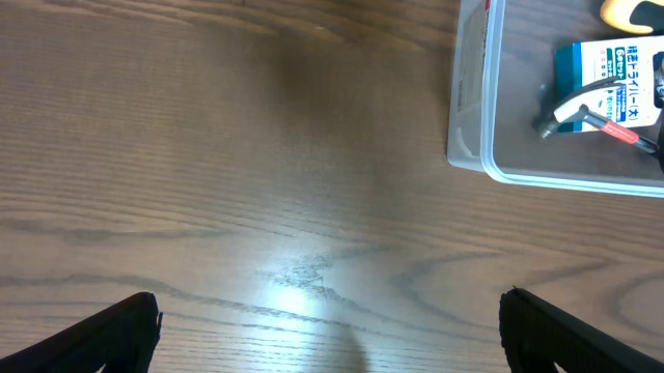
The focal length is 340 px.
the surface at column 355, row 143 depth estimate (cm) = 31.2
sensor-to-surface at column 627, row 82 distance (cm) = 28.9
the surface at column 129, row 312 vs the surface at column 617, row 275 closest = surface at column 129, row 312
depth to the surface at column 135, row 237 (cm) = 30.7
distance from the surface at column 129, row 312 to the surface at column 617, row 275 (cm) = 41.7
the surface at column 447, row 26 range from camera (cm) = 30.9
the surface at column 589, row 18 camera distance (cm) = 31.3
